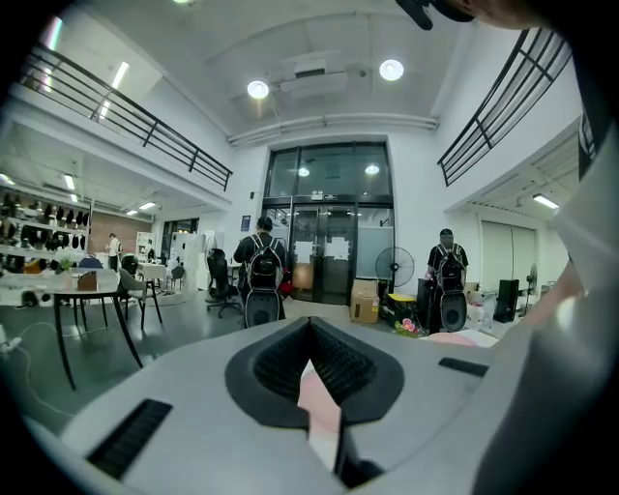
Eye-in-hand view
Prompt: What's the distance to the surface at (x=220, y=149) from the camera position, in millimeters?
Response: 3962 mm or so.

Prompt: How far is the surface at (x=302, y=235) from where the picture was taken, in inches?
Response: Looks like 161.1 in.

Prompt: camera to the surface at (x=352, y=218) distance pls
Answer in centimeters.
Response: 378.7 cm or so.

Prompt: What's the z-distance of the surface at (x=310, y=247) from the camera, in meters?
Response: About 3.997 m from the camera.

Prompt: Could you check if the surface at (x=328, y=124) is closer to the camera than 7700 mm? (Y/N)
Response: Y.

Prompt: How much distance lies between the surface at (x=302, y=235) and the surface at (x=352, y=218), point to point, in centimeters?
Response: Roughly 144.6 cm in a straight line.

